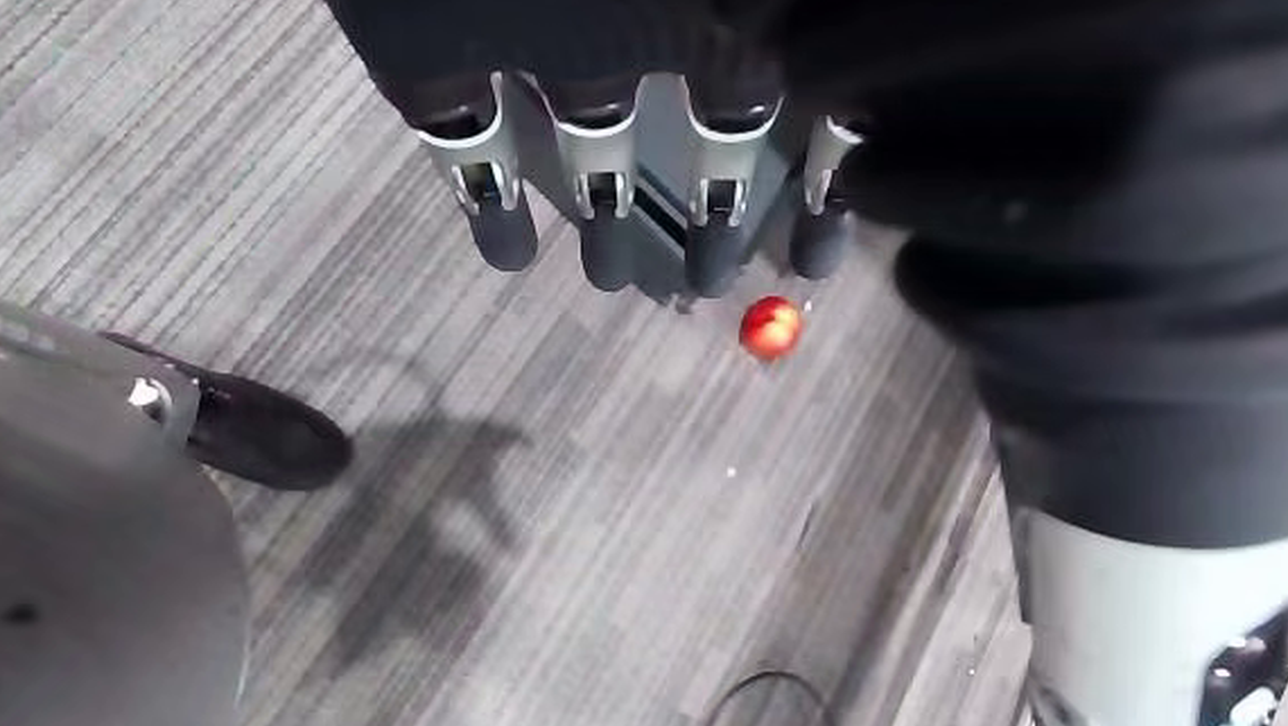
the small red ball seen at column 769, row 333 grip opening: 0.06 m.
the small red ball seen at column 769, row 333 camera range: 0.69 m.
